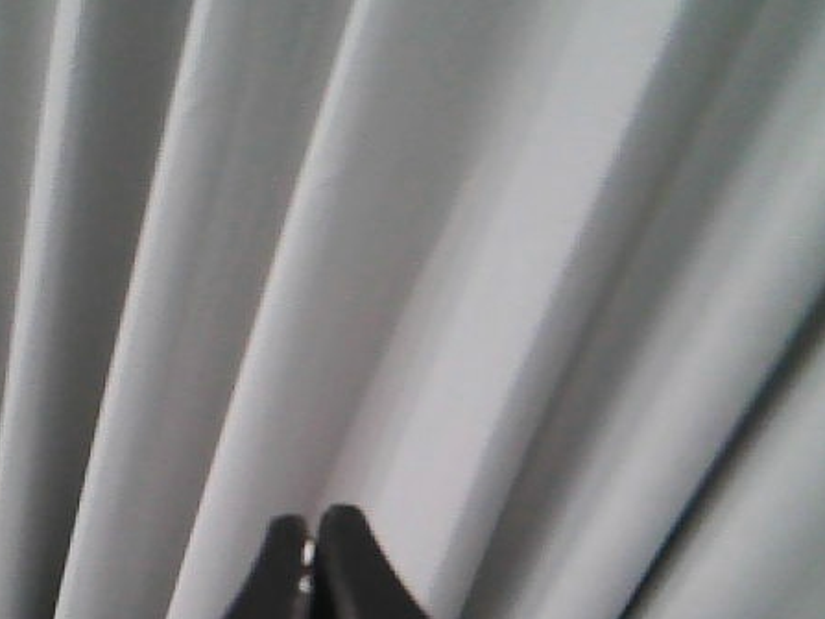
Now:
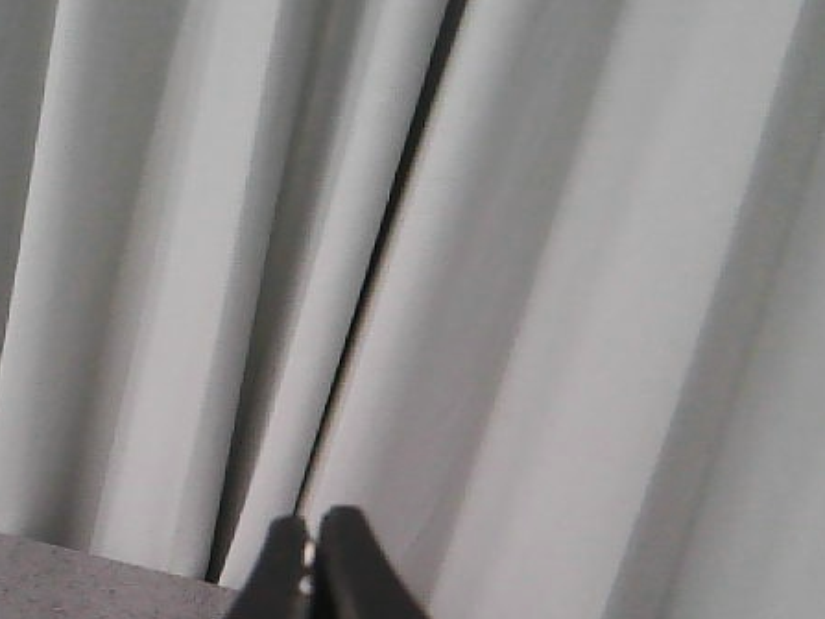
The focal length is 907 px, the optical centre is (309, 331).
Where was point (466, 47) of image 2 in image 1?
[801, 430]
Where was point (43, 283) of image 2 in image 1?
[219, 563]
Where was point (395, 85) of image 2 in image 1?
[684, 459]
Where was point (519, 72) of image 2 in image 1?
out of view
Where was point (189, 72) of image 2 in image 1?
[416, 367]
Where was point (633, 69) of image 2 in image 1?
out of view
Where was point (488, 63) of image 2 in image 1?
out of view
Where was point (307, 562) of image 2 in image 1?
on the gripper
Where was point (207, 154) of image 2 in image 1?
[420, 476]
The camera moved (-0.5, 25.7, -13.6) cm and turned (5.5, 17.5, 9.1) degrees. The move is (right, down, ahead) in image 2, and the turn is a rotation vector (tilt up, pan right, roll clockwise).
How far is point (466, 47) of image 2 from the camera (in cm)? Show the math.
In image 1: (801, 430)
Lens distortion: small
Without the rotation = (801, 430) rotated by (-5.5, -17.5, -9.1) degrees = (504, 453)
Shift in y = 453 - 47 = 406 px
Pixels from centre = 453 - 331 = 122 px
Depth = (focal length × move down - pixels from centre × move ahead) / shift = (907 × 25.7 - 122 × (-13.6)) / 406 = (23309.9 - (-1659.2)) / 406 = 24969.1 / 406 = 61.5 cm
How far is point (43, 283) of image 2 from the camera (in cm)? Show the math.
In image 1: (219, 563)
Lens distortion: small
Without the rotation = (219, 563) rotated by (-5.5, -17.5, -9.1) degrees = (-35, 717)
Shift in y = 717 - 283 = 434 px
Pixels from centre = 717 - 331 = 386 px
Depth = (focal length × move down - pixels from centre × move ahead) / shift = (907 × 25.7 - 386 × (-13.6)) / 434 = (23309.9 - (-5249.6)) / 434 = 28559.5 / 434 = 65.8 cm
